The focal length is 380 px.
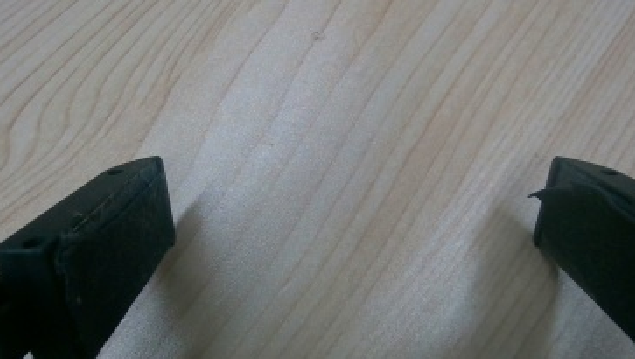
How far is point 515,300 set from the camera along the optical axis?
0.292 ft

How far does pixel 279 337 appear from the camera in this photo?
0.087 metres

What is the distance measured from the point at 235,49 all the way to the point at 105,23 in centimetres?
4.5

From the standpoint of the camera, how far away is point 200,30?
4.83 inches

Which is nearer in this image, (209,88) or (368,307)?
(368,307)

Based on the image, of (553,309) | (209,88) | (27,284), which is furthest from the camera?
(209,88)

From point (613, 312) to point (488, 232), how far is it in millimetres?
32

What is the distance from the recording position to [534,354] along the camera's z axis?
85mm

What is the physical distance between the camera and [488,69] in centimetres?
11.5

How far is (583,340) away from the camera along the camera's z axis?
0.280 ft

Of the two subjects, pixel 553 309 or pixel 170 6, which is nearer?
pixel 553 309

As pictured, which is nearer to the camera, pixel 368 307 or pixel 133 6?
pixel 368 307

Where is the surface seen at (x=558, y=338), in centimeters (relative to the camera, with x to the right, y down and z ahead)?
(5.6, 3.7, 8.6)

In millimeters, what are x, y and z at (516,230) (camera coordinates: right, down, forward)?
(51, 13, 95)

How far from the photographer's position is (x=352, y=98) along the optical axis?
11.1cm

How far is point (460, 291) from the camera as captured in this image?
0.295ft

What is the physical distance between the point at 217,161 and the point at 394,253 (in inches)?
2.07

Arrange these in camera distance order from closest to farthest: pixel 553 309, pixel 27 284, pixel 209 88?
pixel 27 284 < pixel 553 309 < pixel 209 88

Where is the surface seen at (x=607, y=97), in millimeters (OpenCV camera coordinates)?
(87, -25, 110)

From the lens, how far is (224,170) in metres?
0.103

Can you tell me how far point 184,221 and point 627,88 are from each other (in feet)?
0.439

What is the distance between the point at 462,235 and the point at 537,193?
22 mm

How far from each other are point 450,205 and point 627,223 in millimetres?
40
